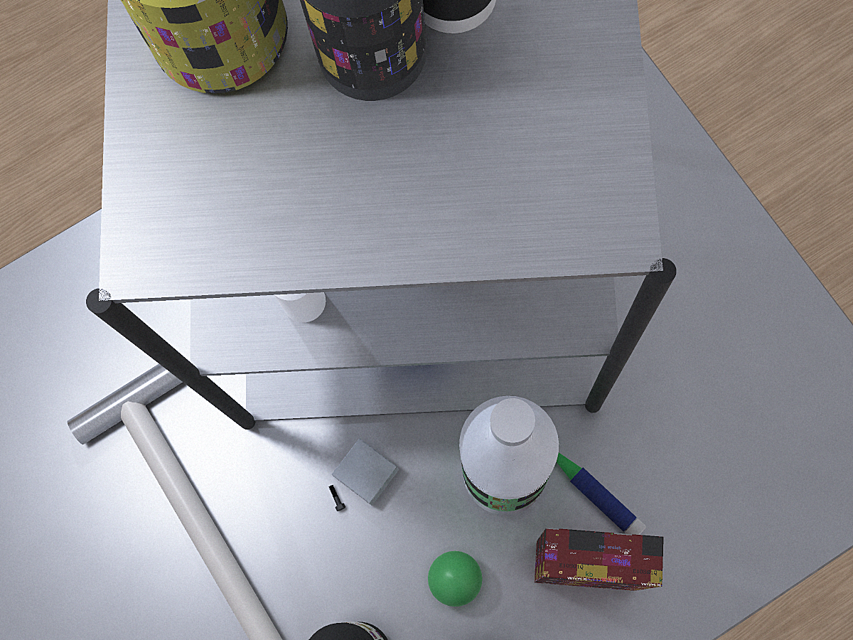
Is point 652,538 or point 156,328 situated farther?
point 156,328

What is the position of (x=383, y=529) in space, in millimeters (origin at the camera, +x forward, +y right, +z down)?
(1054, -39, 191)

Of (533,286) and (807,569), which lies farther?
(807,569)

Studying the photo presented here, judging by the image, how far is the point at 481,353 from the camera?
865 millimetres

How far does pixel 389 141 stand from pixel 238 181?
9.2 cm

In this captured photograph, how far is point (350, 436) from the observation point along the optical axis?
107.6cm

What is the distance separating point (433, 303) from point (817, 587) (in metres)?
1.228

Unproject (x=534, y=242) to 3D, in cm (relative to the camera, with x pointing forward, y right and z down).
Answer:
(66.1, 6.2, -4.4)

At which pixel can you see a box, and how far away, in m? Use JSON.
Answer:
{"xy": [599, 560], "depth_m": 0.875}

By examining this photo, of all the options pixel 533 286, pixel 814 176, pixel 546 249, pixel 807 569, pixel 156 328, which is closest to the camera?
pixel 546 249

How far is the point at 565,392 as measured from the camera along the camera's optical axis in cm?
107.0

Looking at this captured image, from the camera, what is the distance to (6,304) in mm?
1125

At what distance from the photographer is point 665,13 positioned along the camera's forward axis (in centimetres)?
210.1

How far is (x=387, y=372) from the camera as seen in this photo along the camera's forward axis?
1.083m

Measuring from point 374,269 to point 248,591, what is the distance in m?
0.471

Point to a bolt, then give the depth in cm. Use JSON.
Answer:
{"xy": [336, 499], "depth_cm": 105.6}

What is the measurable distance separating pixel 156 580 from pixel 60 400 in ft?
0.643

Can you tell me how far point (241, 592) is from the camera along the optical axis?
3.352ft

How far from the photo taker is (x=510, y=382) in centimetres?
107.5
